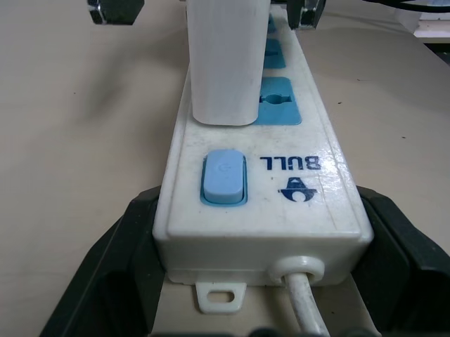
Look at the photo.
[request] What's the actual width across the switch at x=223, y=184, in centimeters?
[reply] 1.1
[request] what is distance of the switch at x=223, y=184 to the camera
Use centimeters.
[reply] 7.6
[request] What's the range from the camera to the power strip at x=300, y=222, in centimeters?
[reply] 7.0
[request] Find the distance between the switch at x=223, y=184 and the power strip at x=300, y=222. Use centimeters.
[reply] 2.2
